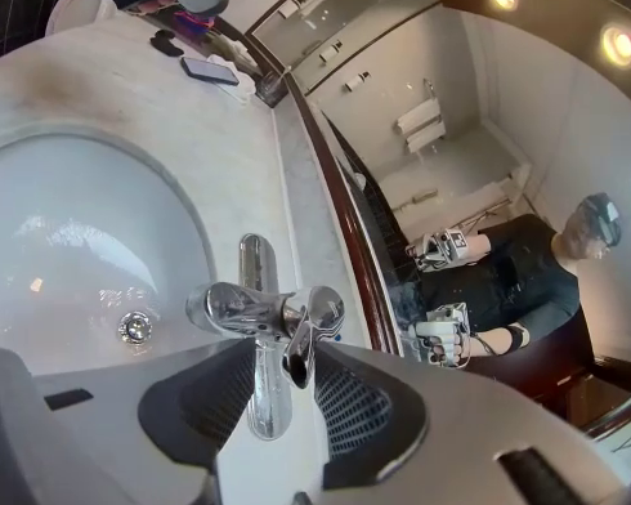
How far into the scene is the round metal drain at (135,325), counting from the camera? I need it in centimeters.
22.1
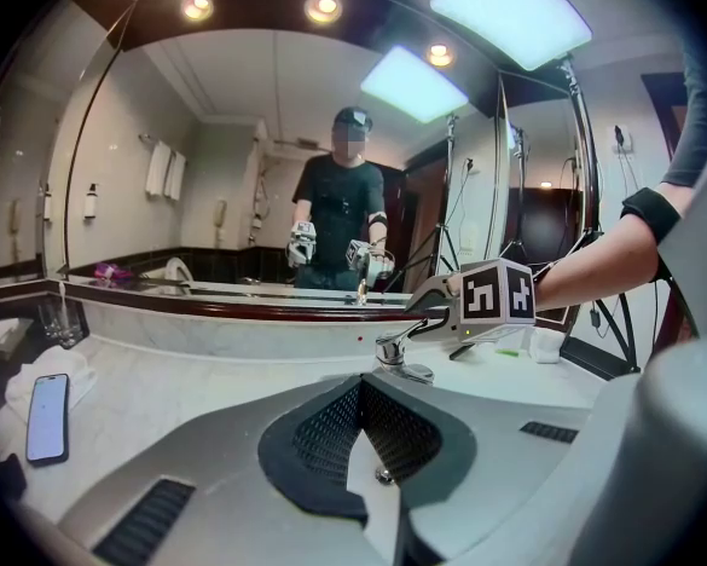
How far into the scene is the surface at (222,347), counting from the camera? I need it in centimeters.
33.0
